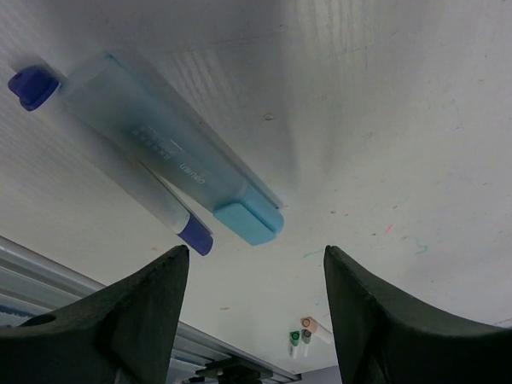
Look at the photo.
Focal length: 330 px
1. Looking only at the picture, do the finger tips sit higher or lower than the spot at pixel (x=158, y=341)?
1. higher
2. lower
1
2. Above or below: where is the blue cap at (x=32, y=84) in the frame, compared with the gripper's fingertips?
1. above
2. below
1
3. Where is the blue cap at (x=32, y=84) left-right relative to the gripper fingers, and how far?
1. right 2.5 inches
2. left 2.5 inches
2
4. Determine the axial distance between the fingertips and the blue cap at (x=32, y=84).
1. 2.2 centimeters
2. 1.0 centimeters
2
